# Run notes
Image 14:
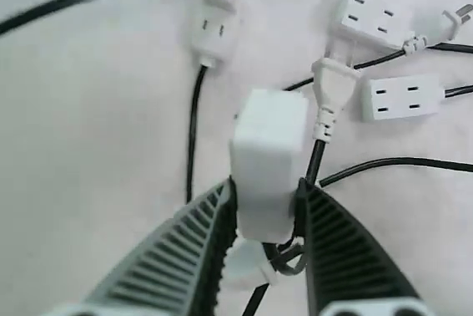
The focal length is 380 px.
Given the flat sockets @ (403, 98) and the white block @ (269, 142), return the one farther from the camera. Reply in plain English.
The flat sockets, it's more distant.
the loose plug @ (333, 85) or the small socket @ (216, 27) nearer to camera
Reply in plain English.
I'd say the loose plug.
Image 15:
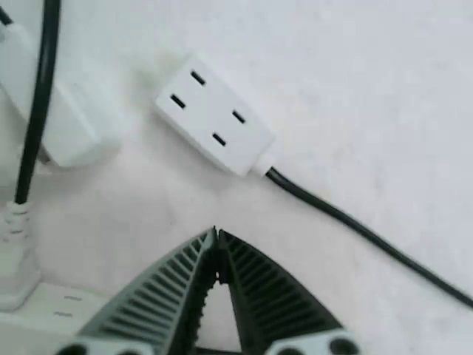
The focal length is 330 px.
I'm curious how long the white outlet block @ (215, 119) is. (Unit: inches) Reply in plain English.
About 2.3 in.
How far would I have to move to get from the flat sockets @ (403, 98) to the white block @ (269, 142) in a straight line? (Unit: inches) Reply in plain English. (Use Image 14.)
Just about 7.2 in.
